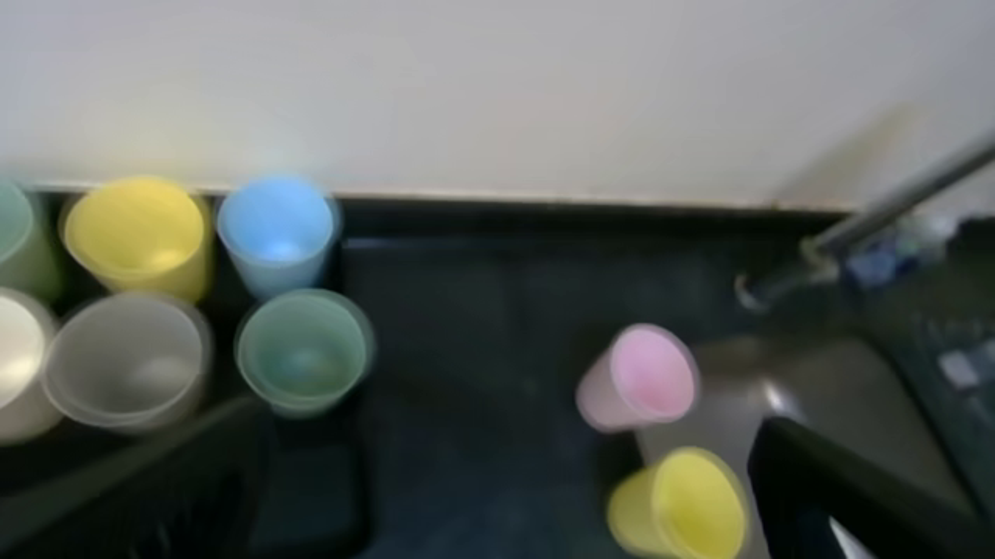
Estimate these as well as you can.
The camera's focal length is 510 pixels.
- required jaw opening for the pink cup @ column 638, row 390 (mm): 75
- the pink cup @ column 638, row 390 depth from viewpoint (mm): 425
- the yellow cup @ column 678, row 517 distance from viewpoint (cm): 38.5
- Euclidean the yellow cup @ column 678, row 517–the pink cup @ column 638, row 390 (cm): 10.0
